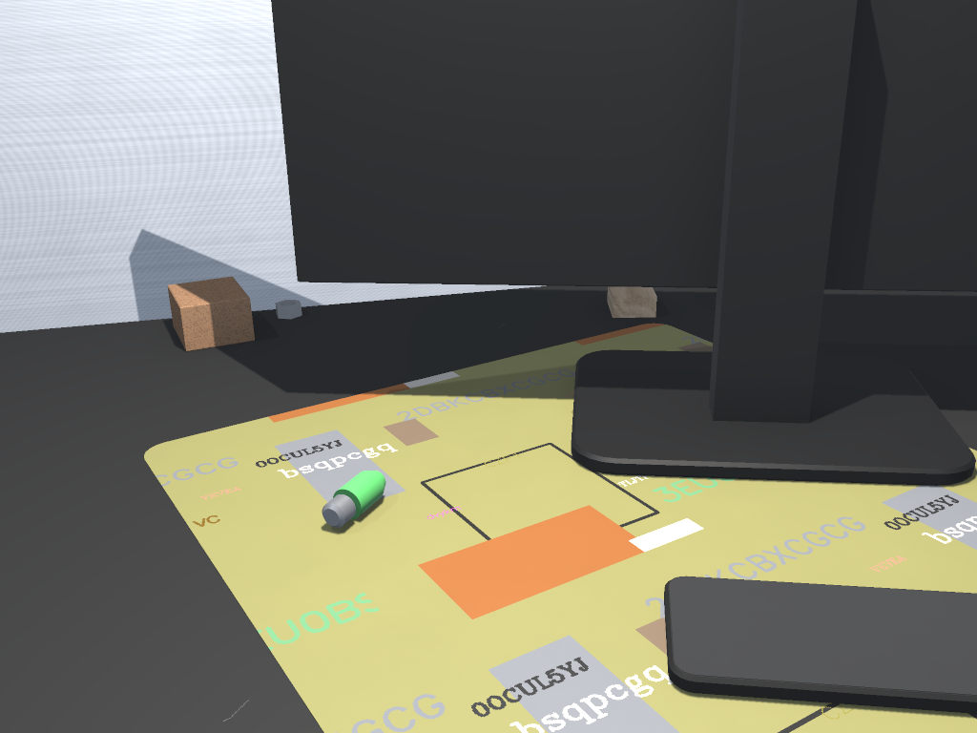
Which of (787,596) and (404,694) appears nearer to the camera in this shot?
(404,694)

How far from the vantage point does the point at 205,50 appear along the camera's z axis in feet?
2.623

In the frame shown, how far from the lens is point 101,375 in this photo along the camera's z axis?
2.266 ft

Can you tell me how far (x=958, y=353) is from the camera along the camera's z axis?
0.700 m

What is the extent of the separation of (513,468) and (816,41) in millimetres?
273

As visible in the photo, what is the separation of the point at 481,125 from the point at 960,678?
1.191 ft

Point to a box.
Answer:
(211, 313)

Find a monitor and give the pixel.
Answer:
(659, 198)

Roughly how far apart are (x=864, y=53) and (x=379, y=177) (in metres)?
0.274

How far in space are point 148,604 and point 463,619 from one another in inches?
5.56

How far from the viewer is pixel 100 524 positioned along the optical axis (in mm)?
502

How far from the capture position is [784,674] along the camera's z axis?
14.72 inches

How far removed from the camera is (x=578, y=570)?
0.456m

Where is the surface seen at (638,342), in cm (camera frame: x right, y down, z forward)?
(11.2, -1.8, 73.2)

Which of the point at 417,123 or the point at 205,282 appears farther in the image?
the point at 205,282

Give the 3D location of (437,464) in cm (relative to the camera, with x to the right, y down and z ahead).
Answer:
(-2.9, 5.5, 55.6)

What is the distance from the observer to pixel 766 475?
529 mm

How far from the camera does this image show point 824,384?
0.627m

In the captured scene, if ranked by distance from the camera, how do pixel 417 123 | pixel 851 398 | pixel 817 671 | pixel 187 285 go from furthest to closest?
1. pixel 187 285
2. pixel 851 398
3. pixel 417 123
4. pixel 817 671
